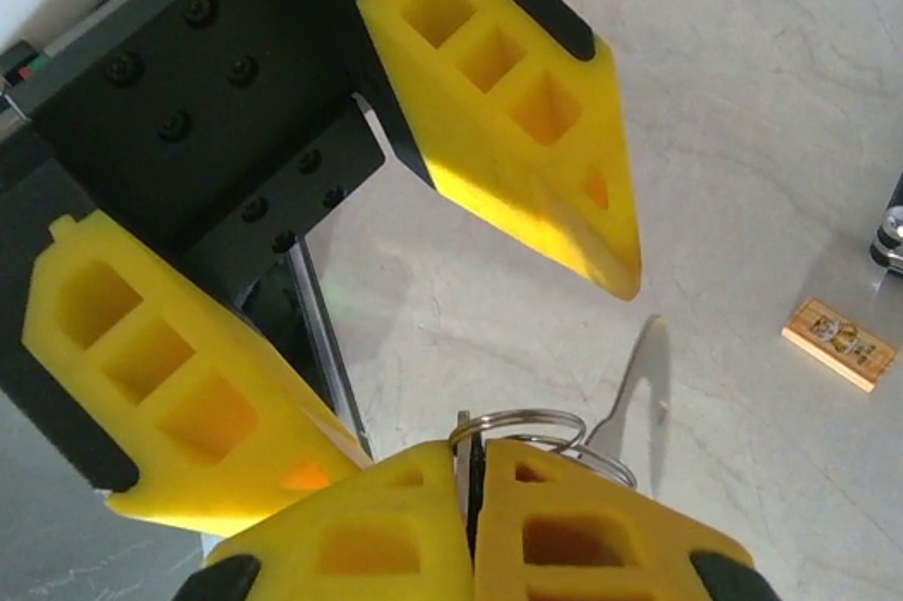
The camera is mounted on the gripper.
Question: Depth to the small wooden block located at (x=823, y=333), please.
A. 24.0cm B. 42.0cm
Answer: B

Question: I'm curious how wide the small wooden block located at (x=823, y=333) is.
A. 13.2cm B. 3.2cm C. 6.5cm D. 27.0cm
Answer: B

